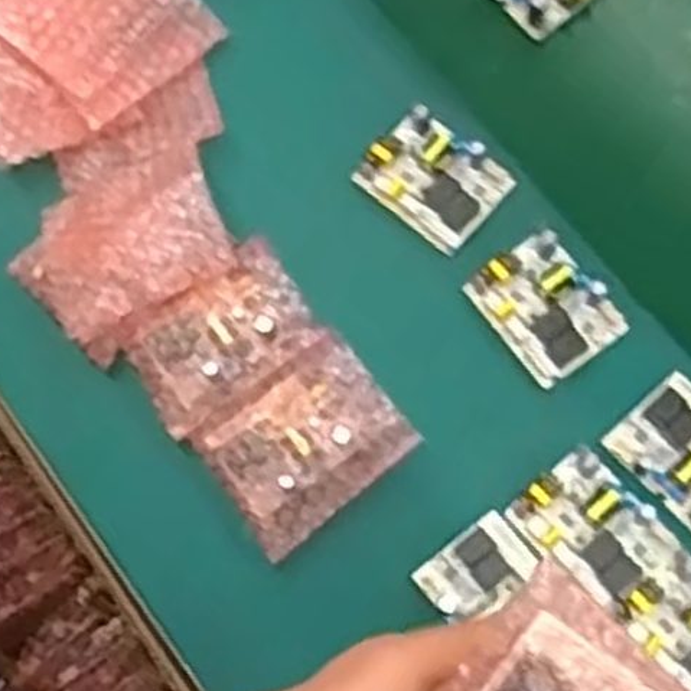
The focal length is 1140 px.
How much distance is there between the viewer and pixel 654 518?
0.65 meters

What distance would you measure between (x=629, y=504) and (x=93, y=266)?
0.35 metres

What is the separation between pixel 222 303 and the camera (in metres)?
0.71

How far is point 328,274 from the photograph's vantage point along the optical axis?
744mm

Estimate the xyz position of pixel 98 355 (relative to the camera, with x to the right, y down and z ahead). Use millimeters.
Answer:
(-156, 6, 716)

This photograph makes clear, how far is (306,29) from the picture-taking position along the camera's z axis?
78.5 cm

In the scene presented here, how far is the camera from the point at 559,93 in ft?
2.53

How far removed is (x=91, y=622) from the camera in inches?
35.11

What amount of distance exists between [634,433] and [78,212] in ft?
1.21

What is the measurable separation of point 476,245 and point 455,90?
11.4 cm

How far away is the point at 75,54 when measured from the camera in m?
0.76

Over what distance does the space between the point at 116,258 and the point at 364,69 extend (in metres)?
0.21

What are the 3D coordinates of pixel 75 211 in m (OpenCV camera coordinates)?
(-0.172, -0.085, 0.729)

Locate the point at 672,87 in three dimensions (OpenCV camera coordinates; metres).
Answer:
(0.210, -0.165, 0.765)

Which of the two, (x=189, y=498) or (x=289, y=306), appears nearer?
(x=289, y=306)

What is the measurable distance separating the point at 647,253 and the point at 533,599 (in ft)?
1.33

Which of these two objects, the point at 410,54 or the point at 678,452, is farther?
the point at 410,54

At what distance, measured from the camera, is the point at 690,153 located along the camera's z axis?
2.454 ft

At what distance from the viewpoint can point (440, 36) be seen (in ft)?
2.58

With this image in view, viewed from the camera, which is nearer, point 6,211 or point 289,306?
point 289,306

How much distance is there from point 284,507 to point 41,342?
24.7cm
